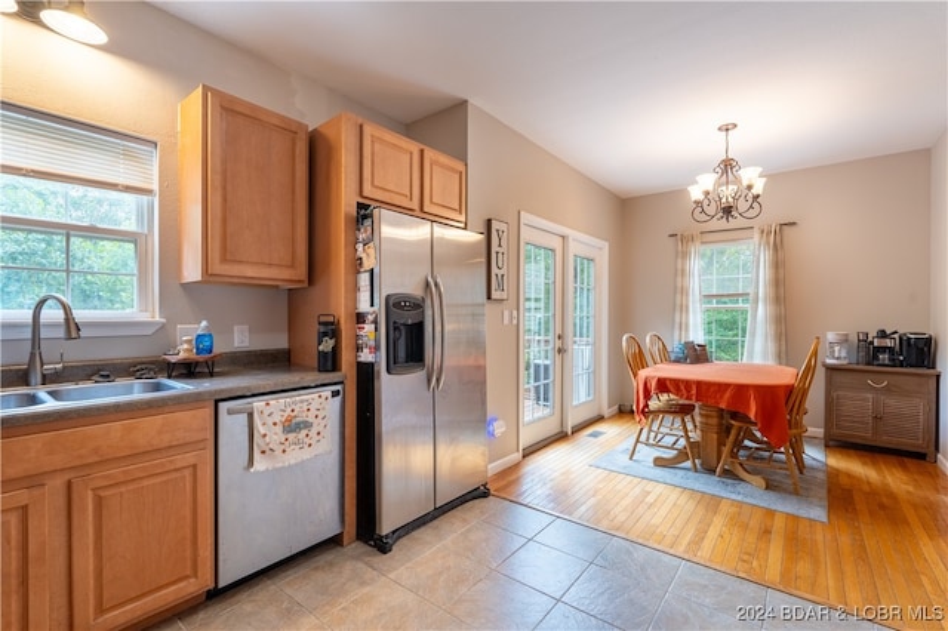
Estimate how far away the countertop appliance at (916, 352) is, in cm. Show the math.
Opposite edges: (916, 332), (916, 367)
Real size: about 30.2 cm
Size in the image = 367 - 332 = 35 px
Focal length: about 420 px
Distance = focal length * real size / size in the image = 420 * 30.2 / 35 = 362.4 cm
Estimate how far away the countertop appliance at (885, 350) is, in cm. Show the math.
Opposite edges: (884, 329), (884, 366)
Real size: about 32.4 cm
Size in the image = 366 - 329 = 37 px
Distance = focal length * real size / size in the image = 420 * 32.4 / 37 = 367.8 cm
